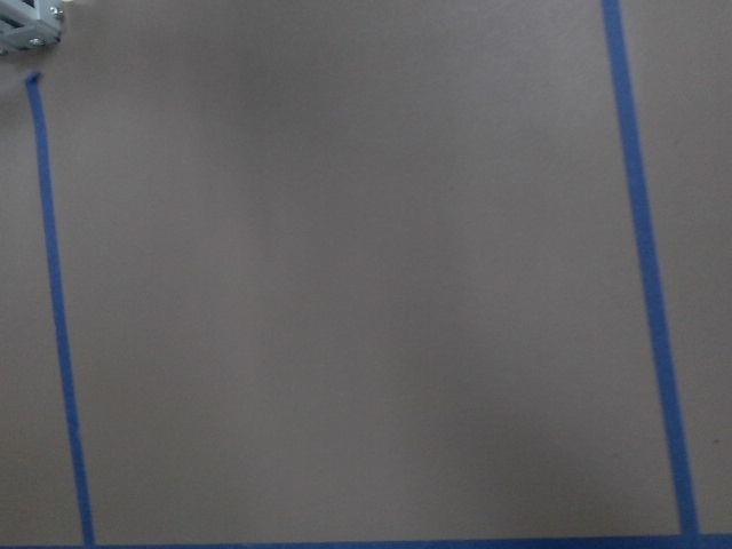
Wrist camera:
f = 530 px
line length the spot at x=82, y=444 to the spot at x=400, y=479 (m)	0.234
the spot at x=82, y=444 camera depth (m)	0.385
distance from camera to the spot at x=517, y=201 (m)	0.327
depth to the spot at x=400, y=479 (m)	0.338
depth to the spot at x=595, y=79 (m)	0.319
estimated depth of the spot at x=366, y=280 (m)	0.345
depth reading for the spot at x=364, y=408 (m)	0.344
the spot at x=262, y=374 depth estimate (m)	0.358
